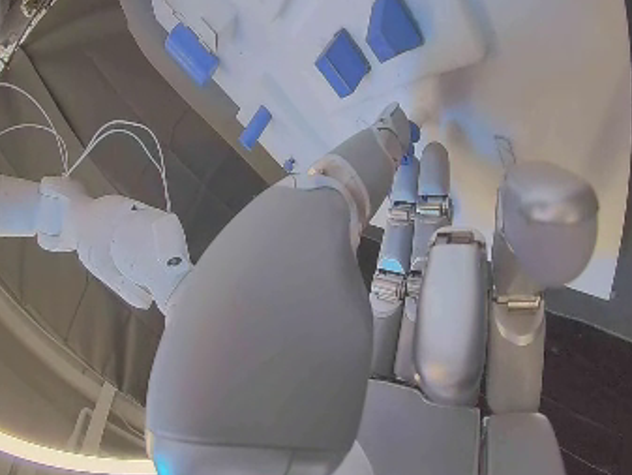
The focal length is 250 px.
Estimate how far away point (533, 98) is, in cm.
8.1
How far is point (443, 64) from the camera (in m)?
0.093
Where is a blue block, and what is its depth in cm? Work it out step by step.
Pixel: (392, 30)
Opposite edges: (375, 2), (402, 51)
Apparent size = sqrt((402 - 375)^2 + (51 - 2)^2) = 56 px
True size: about 1.9 cm
Depth = focal length * true size / apparent size = 250 * 1.9 / 56 = 8.5 cm
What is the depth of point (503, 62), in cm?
8.0
